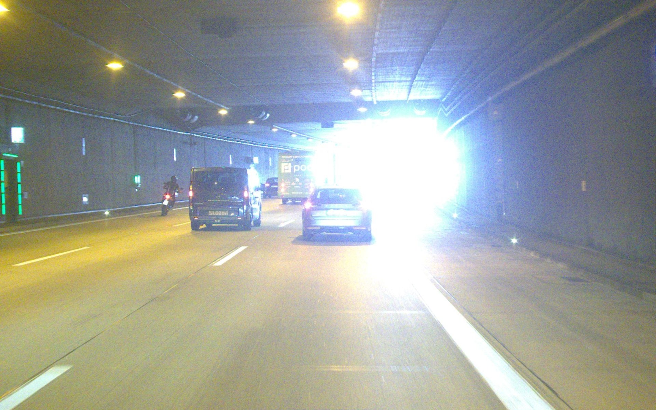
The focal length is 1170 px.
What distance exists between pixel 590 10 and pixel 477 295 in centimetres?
662

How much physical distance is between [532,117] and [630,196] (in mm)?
11647

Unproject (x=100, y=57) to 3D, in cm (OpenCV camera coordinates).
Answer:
(-615, -390, 3201)

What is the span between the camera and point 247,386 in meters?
8.70

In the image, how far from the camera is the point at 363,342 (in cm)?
1120

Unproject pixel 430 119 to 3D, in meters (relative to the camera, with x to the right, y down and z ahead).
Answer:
(6.84, -5.26, 76.37)

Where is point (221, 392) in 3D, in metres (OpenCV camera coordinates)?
(-0.76, 1.38, 8.50)

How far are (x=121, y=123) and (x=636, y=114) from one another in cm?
3665

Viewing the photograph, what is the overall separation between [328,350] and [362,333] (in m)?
1.19

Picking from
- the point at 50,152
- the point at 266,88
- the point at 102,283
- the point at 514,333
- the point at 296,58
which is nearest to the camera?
the point at 514,333

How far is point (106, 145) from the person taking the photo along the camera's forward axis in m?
50.6

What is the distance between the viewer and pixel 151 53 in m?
31.7

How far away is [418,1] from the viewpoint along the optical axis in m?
23.7

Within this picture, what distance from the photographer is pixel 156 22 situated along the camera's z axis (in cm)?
2540

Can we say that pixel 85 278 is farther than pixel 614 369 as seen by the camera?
Yes

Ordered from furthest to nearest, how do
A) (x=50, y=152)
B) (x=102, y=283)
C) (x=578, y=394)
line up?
(x=50, y=152), (x=102, y=283), (x=578, y=394)

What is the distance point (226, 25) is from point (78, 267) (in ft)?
23.4

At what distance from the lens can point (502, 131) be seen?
40199 millimetres

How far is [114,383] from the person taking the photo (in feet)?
29.4

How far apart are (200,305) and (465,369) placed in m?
5.48

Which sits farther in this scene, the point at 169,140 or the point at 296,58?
the point at 169,140

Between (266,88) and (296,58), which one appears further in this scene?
(266,88)

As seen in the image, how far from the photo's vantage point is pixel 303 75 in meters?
40.4
